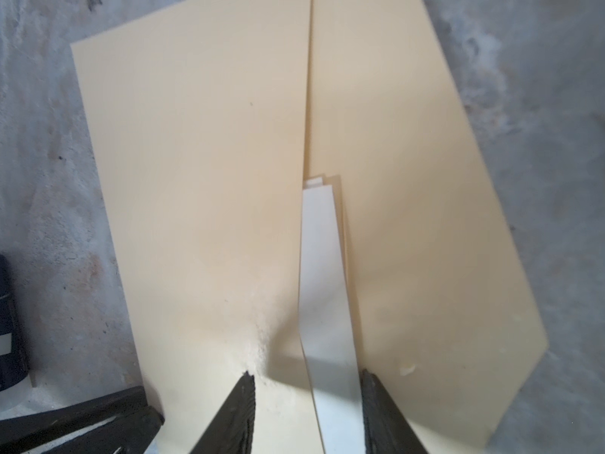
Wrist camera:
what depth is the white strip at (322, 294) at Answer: roughly 9.3 centimeters
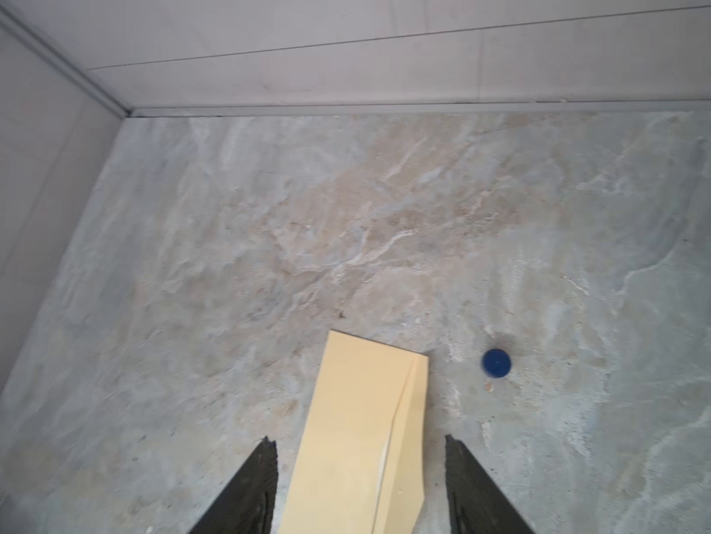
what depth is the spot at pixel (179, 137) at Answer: roughly 58.1 centimeters
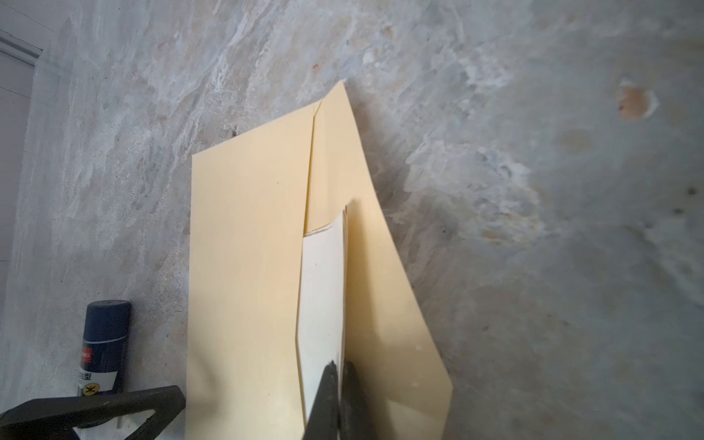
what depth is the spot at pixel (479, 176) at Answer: roughly 8.8 centimeters
